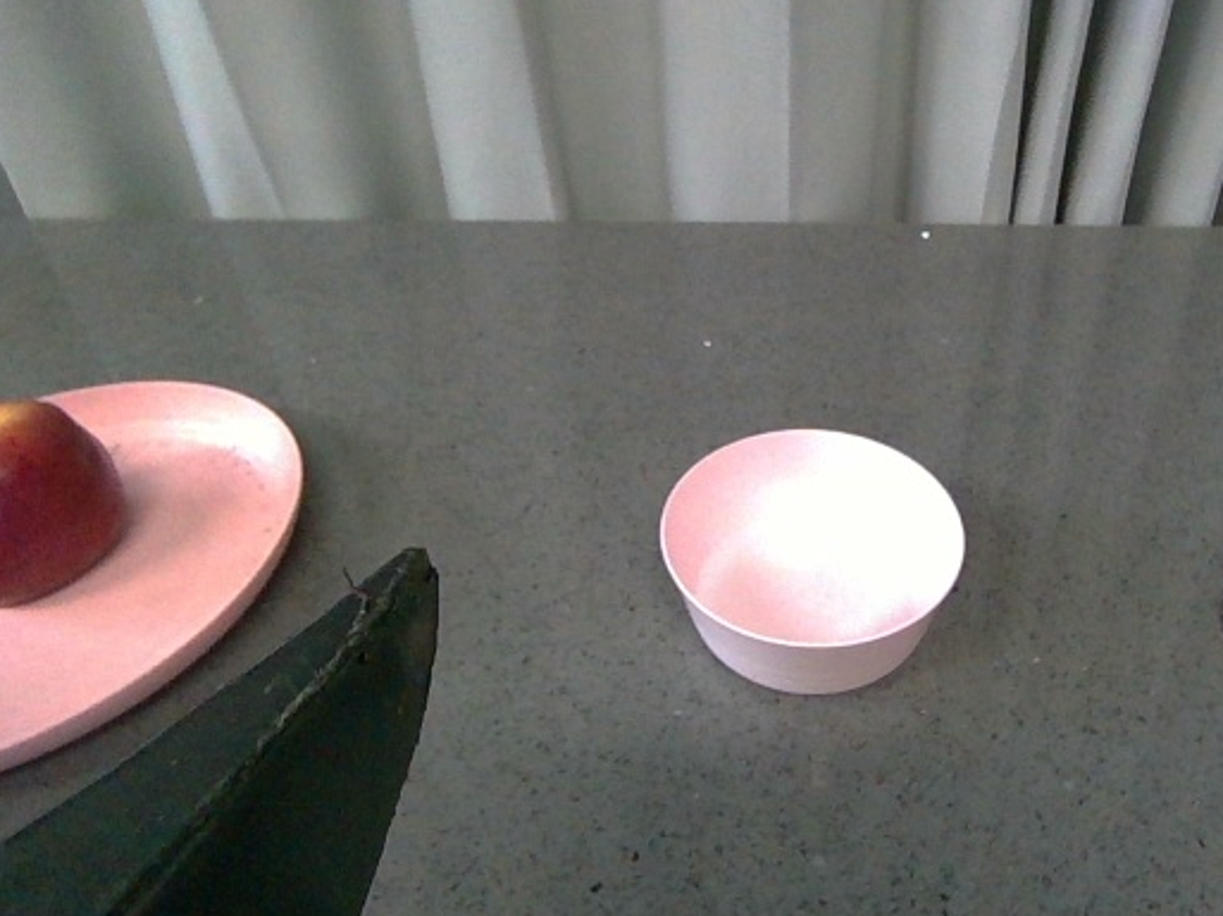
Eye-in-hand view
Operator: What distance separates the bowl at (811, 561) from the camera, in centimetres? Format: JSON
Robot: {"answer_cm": 42.4}
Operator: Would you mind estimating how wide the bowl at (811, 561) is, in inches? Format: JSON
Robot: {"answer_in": 4.7}
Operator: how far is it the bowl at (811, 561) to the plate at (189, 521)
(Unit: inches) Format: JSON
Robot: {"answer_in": 11.3}
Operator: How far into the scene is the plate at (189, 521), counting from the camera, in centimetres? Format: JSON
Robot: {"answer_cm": 43.7}
